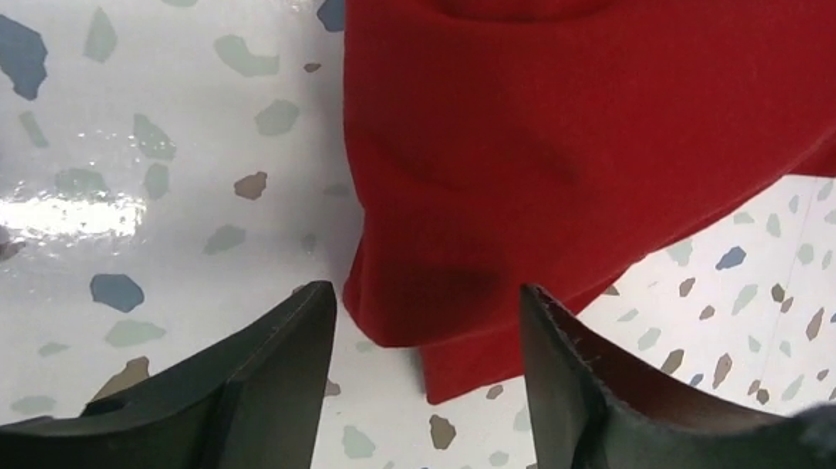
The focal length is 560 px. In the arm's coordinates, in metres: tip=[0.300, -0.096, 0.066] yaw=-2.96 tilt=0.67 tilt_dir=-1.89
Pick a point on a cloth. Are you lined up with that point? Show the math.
Cloth: at (599, 47)
Where the gripper would land if lowered straight down: (406, 269)
Gap right in the image ≈ 0.048 m
Gap up in the image ≈ 0.064 m
Image right, in the arm's axes = (cos(yaw), sin(yaw)) = (cos(-2.96), sin(-2.96)) = (-0.984, -0.181)
Image up, in the arm's axes = (-sin(yaw), cos(yaw)) = (0.181, -0.984)
Move = gap right · image right + gap up · image up = 0.048 · (-0.984, -0.181) + 0.064 · (0.181, -0.984) = (-0.036, -0.072) m
Goal = tip + move = (0.300, -0.096) + (-0.036, -0.072) = (0.264, -0.168) m
Length of the move = √((-0.036)² + (-0.072)²) = 0.080 m
Lined up (within 0.02 m)? 0.080 ≥ 0.02, so no
